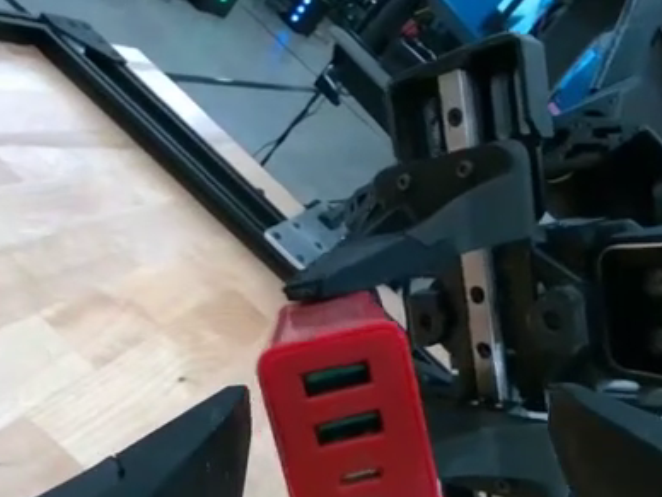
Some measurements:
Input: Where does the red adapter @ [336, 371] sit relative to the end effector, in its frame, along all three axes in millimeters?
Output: 12 mm to the left, 11 mm up and 8 mm back
